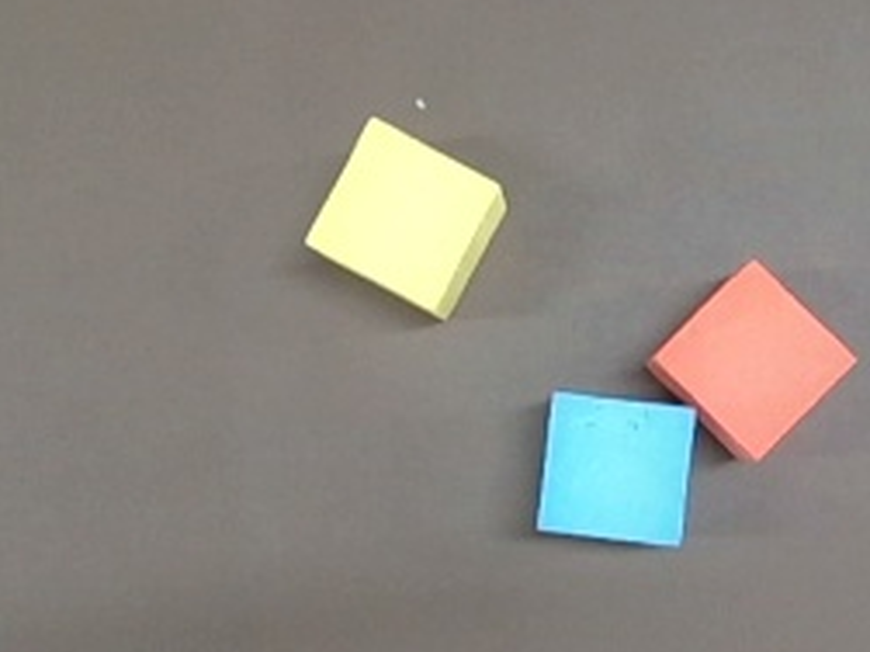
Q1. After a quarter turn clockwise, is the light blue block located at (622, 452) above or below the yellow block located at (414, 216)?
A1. Below

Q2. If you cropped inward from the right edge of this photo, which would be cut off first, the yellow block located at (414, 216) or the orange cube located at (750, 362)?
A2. The orange cube

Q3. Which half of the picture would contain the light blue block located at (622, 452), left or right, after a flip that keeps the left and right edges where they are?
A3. Right

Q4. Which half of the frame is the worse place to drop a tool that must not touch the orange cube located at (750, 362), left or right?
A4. Right

